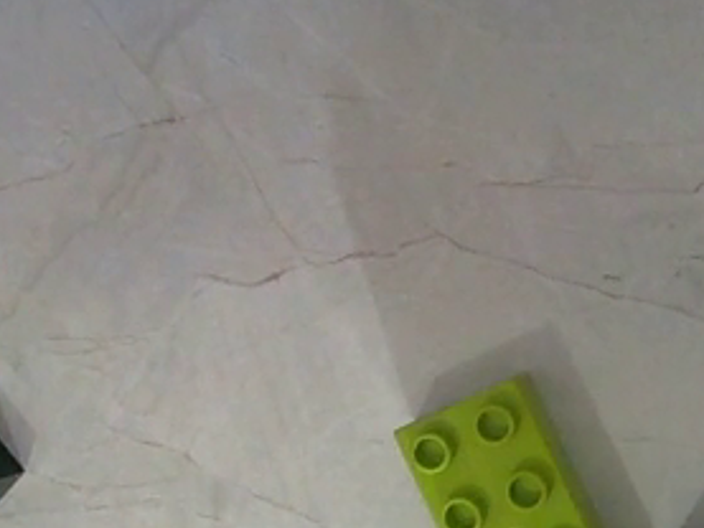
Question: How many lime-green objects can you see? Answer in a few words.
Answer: Just one.

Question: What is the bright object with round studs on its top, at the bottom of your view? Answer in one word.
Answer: Brick

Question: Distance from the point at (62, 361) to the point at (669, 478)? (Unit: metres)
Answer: Approximately 0.169 m.

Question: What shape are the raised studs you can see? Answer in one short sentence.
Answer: The studs are round, like short hollow cylinders.

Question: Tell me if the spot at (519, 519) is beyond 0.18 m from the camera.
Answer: Yes.

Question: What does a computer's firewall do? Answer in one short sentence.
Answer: It monitors network traffic and blocks connections that aren't allowed.

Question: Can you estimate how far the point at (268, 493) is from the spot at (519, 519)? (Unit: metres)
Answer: Approximately 0.073 m.

